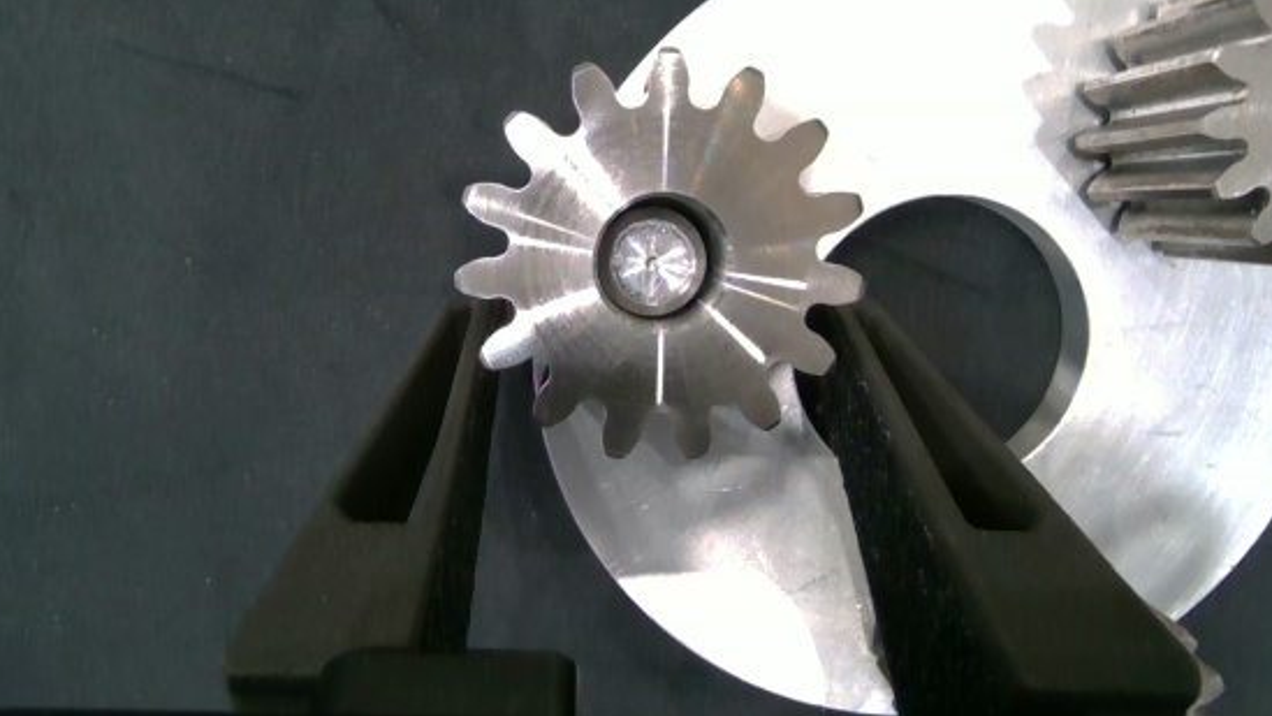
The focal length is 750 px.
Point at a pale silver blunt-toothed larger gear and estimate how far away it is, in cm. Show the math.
Pixel: (663, 276)
Edges: (659, 54), (659, 411)
Apparent size = 411 − 54 = 357 px
Real size ≈ 4.5 cm
Distance from the camera = focal length × real size / apparent size = 750 × 4.5 / 357 = 9.5 cm
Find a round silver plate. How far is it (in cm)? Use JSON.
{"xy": [920, 31], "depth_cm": 11.8}
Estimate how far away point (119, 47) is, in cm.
12.5
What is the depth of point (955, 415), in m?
0.090
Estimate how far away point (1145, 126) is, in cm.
10.8
